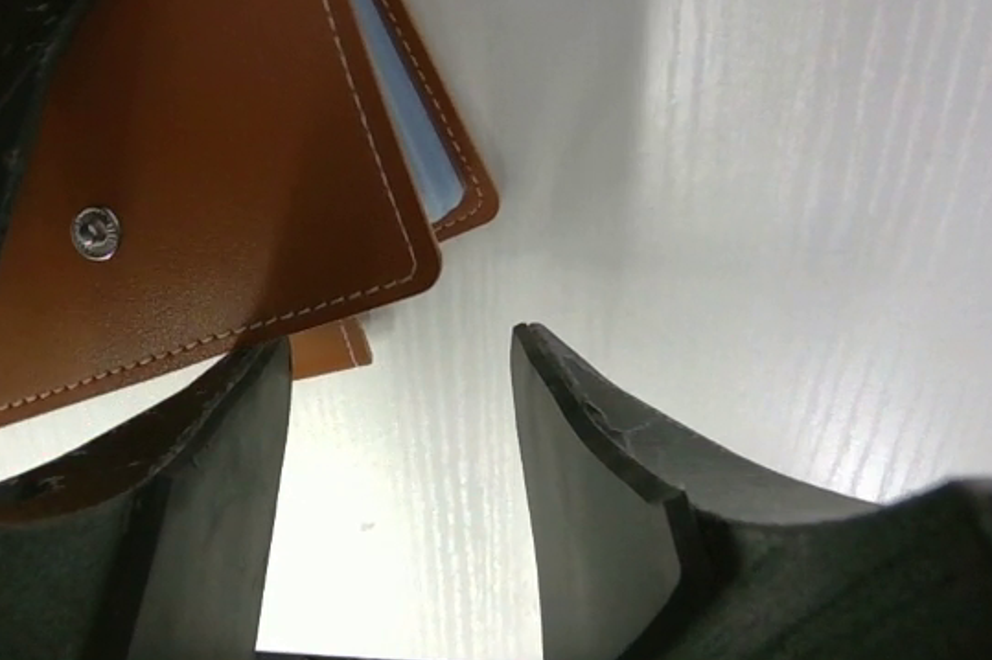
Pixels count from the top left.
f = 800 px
Question: By how much, and which way, is the card holder located at x=218, y=168 off to the side of the gripper?
Answer: Left by 28 millimetres

Question: How far away from the viewer does the card holder located at x=218, y=168 sit?
Answer: Roughly 125 millimetres

